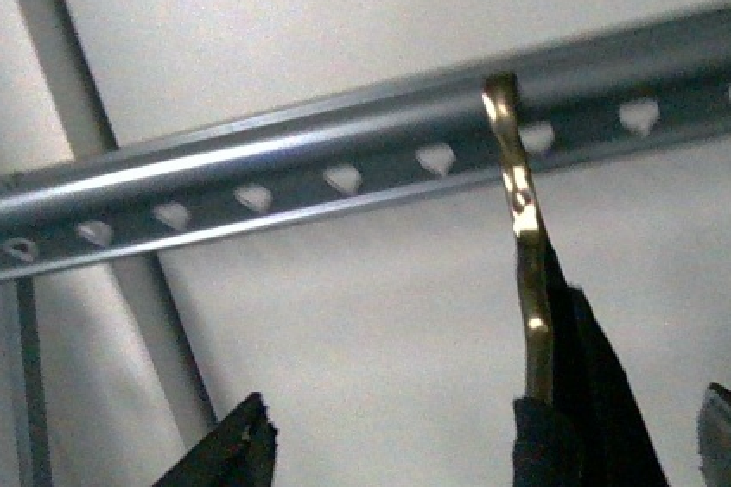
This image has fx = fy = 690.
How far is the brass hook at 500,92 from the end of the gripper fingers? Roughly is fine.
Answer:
I'd put it at 23 centimetres.
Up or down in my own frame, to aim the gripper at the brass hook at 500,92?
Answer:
Move down.
